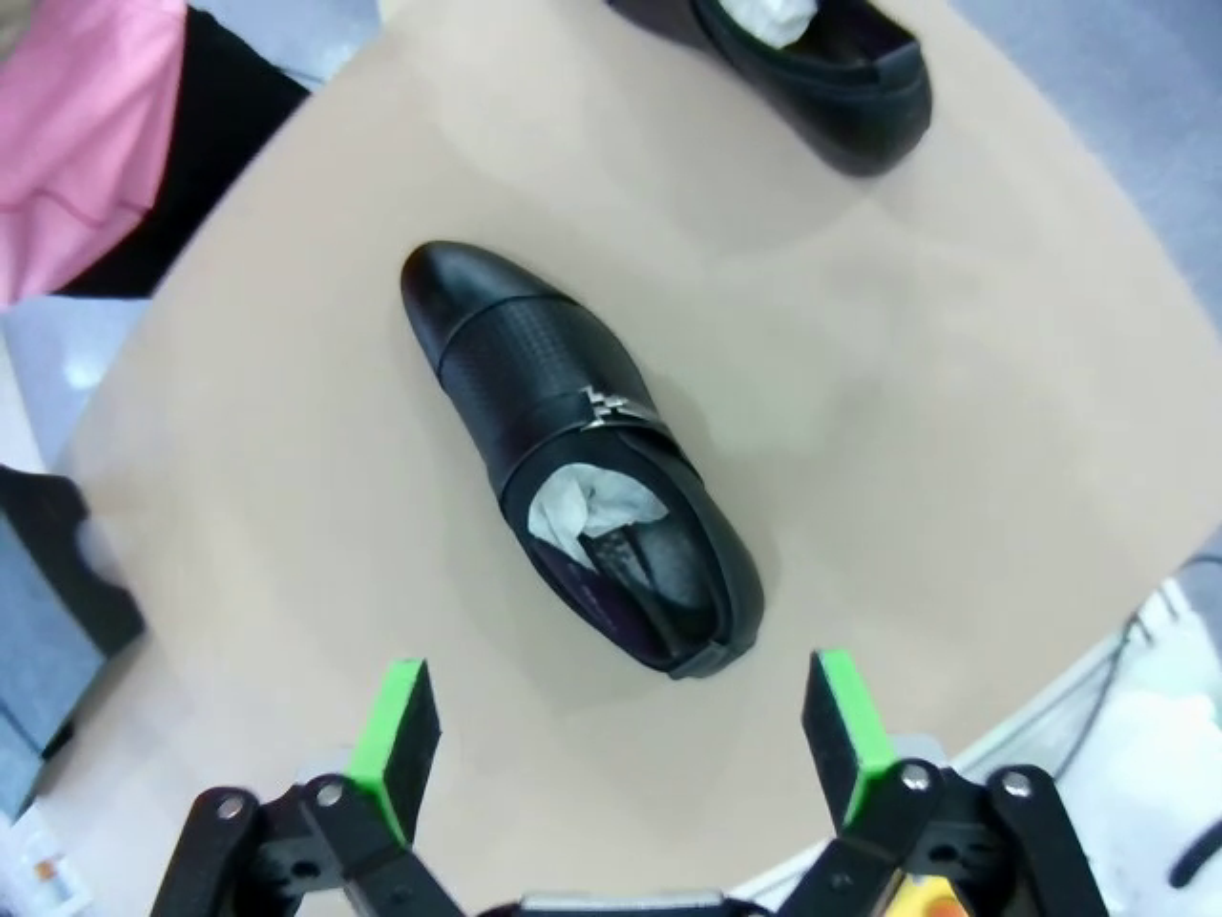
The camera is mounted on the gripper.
The glossy black leather shoe at <545, 386> — how wide is it in reality? -> 7.9 centimetres
Camera distance of the glossy black leather shoe at <545, 386>? -> 31.1 centimetres
